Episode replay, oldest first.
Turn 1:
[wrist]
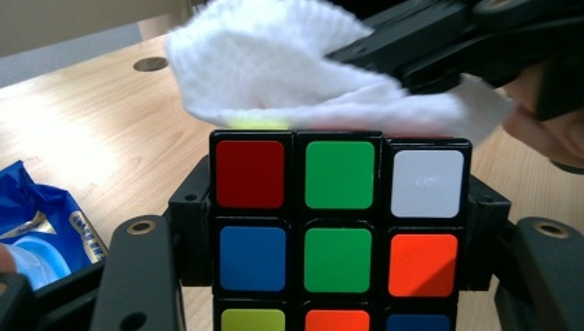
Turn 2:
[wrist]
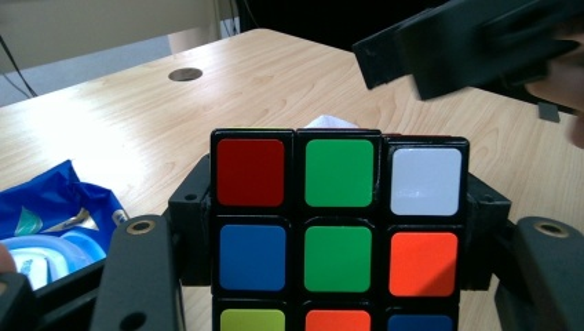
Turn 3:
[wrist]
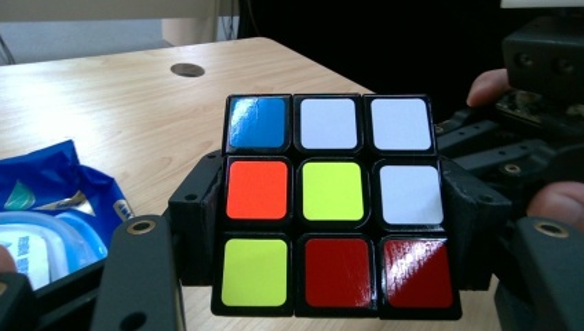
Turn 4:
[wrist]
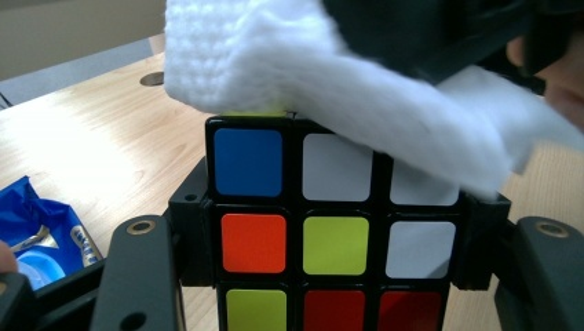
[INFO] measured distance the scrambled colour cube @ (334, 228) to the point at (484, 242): 3.7 cm.
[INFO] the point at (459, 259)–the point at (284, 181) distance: 4.9 cm.
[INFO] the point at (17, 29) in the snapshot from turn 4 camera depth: 115.7 cm.
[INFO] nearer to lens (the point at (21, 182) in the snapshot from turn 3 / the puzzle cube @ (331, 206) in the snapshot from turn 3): The puzzle cube @ (331, 206) in the snapshot from turn 3.
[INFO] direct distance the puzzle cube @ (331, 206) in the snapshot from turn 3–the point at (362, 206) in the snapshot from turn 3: 0.9 cm.
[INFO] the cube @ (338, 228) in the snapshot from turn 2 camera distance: 7.5 cm.
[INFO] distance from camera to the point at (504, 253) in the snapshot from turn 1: 7.1 cm.
